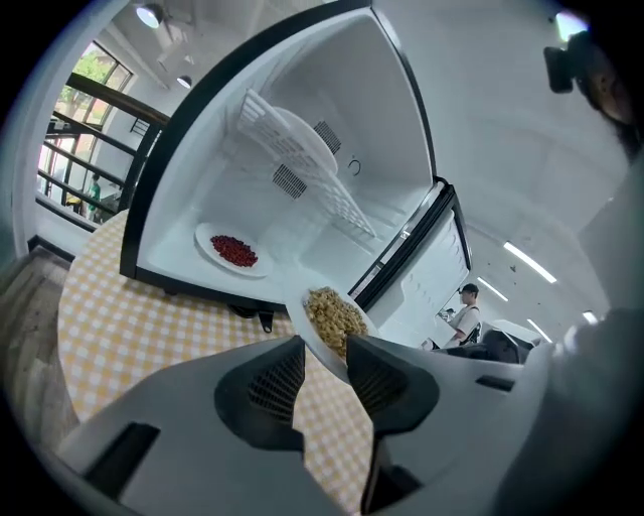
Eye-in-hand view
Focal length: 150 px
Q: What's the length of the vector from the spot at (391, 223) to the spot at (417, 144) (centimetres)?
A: Approx. 18.3 cm.
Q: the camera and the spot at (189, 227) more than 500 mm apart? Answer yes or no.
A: No.
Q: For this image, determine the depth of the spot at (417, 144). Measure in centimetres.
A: Approx. 23.5 cm.
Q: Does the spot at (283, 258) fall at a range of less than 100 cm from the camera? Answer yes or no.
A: Yes.
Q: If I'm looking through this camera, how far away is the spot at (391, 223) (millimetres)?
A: Approx. 346 mm.
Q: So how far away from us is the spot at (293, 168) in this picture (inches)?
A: Approx. 12.0 in.
